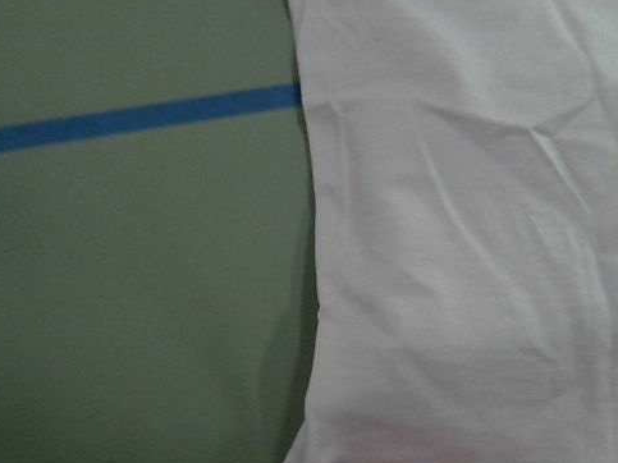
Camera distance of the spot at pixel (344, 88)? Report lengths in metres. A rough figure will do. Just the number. 0.24
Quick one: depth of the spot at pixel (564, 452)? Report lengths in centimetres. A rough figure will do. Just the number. 21
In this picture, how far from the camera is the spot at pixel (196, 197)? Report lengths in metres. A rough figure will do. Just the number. 0.22
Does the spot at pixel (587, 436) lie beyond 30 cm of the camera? No.
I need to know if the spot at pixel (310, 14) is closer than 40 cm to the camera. Yes.
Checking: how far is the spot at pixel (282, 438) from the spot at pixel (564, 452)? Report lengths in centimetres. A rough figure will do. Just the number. 10
